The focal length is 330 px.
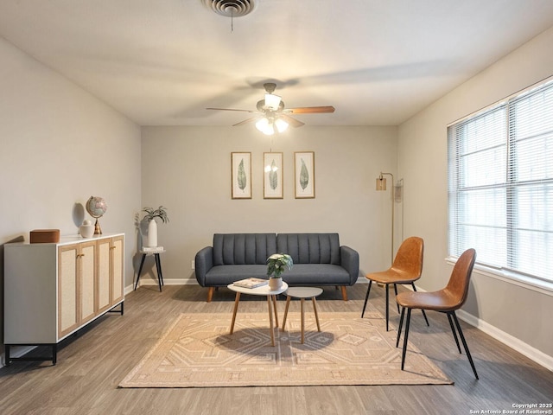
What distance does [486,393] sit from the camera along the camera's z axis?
219cm

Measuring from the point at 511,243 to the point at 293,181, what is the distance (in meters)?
3.20

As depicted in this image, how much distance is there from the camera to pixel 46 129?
315 cm

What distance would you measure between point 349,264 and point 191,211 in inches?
107

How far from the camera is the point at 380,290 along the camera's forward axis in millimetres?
4988

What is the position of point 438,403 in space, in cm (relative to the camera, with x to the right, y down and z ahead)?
(103, 124, 208)

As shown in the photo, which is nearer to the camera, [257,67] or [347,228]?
[257,67]

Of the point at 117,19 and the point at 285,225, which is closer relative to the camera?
the point at 117,19

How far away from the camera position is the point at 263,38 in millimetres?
2703

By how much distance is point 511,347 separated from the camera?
9.43 ft

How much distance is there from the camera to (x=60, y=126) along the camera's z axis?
3.37 metres

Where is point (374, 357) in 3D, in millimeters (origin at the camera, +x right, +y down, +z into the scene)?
(810, 1239, 2713)

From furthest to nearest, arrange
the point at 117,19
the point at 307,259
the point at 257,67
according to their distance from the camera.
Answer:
1. the point at 307,259
2. the point at 257,67
3. the point at 117,19

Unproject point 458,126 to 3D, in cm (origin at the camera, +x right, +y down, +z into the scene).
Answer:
(215, -95, 388)

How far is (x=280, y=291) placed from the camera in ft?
9.99

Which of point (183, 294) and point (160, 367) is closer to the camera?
point (160, 367)

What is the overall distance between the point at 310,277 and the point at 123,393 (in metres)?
2.63

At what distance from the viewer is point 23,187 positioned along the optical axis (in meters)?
2.87

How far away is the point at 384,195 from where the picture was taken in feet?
18.2

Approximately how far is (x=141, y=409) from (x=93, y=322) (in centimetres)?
193

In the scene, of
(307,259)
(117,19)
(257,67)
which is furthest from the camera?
(307,259)

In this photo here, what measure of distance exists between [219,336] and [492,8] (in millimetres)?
3474

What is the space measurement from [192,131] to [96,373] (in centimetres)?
390
